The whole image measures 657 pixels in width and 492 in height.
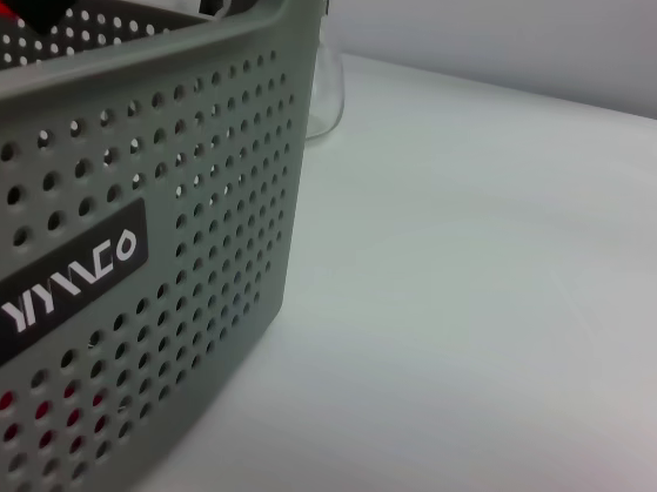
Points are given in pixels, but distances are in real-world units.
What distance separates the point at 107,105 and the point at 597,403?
0.837 feet

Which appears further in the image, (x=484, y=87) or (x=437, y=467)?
(x=484, y=87)

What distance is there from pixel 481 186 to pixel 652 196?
133mm

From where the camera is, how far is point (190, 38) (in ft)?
0.624

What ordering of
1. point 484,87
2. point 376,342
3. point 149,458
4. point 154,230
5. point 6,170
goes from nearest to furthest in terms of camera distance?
point 6,170 < point 154,230 < point 149,458 < point 376,342 < point 484,87

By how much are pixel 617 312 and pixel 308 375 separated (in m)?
0.185

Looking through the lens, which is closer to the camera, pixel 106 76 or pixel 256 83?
pixel 106 76

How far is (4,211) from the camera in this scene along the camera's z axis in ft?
0.510

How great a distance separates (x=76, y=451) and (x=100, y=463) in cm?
1.4

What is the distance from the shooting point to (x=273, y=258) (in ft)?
1.020

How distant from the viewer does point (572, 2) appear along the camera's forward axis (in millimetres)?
765

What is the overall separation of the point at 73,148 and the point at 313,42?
0.140 m

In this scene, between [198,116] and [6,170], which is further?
[198,116]

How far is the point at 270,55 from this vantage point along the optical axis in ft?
0.822

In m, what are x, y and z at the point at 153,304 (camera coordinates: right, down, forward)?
(-0.054, 0.018, 0.221)

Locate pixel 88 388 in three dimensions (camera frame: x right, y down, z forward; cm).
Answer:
(-6.8, 4.0, 20.2)

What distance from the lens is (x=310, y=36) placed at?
0.921ft

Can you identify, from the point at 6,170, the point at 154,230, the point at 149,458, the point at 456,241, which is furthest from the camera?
the point at 456,241

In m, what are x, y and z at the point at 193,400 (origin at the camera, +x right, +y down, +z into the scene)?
(-0.052, 0.059, 0.272)

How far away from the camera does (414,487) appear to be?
0.890ft

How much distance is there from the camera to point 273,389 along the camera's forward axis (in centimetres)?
31.2

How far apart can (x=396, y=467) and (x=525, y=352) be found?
11.0 centimetres

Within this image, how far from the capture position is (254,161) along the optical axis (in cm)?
26.2
